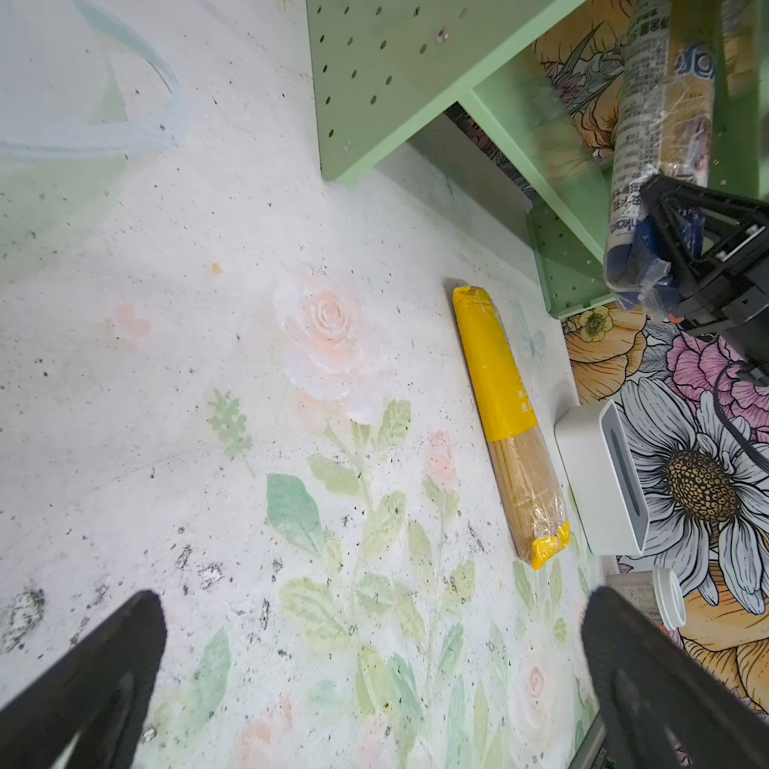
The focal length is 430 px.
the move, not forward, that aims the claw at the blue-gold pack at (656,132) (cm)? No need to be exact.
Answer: right: 20 cm, up: 9 cm
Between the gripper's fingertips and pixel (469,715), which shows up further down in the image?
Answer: pixel (469,715)
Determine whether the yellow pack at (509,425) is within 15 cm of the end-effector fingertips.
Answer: no
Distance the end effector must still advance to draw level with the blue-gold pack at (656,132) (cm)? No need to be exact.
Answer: 27 cm
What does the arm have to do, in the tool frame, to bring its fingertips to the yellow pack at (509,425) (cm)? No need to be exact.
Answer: right: 14 cm, down: 15 cm, forward: 30 cm
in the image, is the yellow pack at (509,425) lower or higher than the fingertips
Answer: higher
